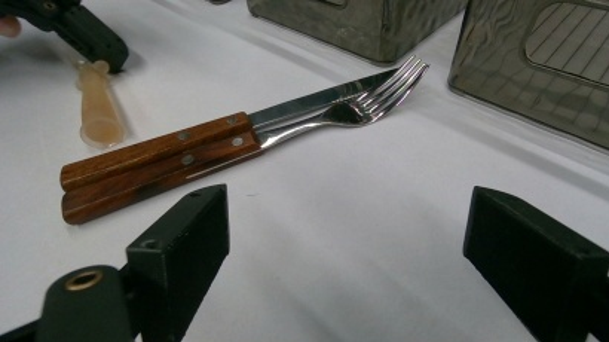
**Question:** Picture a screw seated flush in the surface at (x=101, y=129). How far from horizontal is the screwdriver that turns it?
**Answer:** Around 39°.

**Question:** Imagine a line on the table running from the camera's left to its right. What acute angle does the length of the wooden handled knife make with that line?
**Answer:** Around 25°.

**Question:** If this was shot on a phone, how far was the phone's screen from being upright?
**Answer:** Around 49°.

